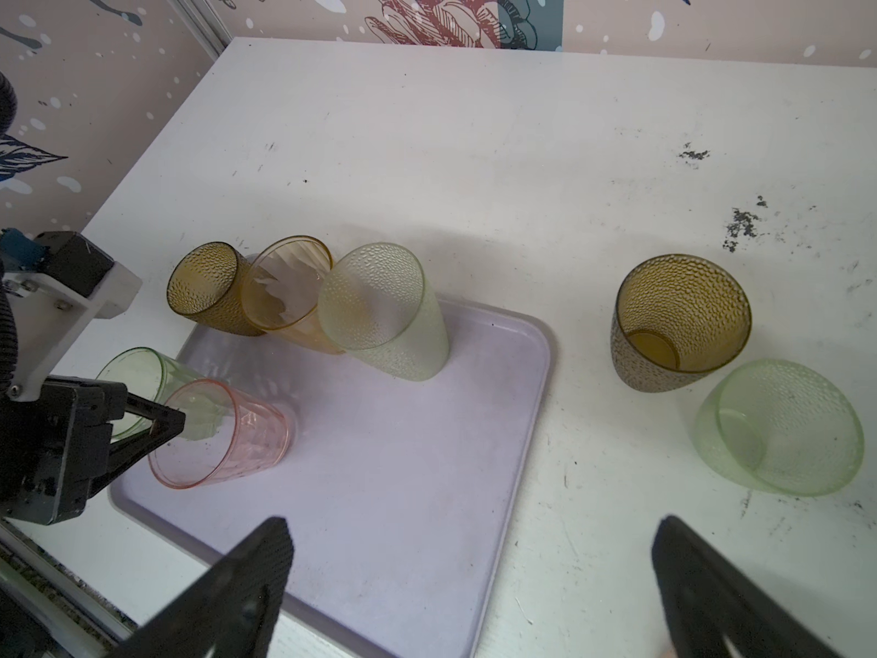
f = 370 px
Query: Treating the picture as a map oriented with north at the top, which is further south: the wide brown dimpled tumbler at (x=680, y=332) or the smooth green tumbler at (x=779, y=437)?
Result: The smooth green tumbler.
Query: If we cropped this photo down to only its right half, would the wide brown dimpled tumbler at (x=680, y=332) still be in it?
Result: Yes.
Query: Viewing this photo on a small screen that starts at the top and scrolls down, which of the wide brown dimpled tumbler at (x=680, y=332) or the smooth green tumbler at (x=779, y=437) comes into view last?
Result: The smooth green tumbler.
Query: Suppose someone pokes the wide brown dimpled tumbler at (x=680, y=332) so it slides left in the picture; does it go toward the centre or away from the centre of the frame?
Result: Toward the centre.
